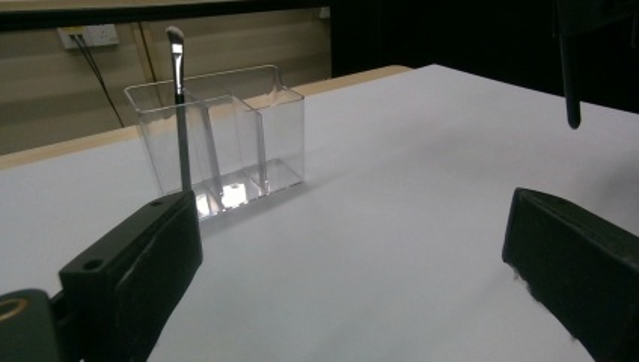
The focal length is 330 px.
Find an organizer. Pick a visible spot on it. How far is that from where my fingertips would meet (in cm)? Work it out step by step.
Where the fingertips would meet: pixel (347, 202), depth ≈ 11.4 cm
Organizer: pixel (243, 109), depth ≈ 24.8 cm
Forward = object depth - fingertip depth = 24.8 - 11.4 = 13.4 cm
Right of the fingertips ≈ -6.8 cm
Down from the fingertips ≈ -6.2 cm
Distance = sqrt(forward^2 + right^2 + down^2) = sqrt(13.4^2 + (-6.8)^2 + (-6.2)^2) = 16.3 cm
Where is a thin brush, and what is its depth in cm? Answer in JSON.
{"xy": [177, 35], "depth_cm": 25.8}
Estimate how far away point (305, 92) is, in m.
0.61
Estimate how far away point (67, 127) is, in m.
1.25
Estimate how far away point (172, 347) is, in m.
0.18
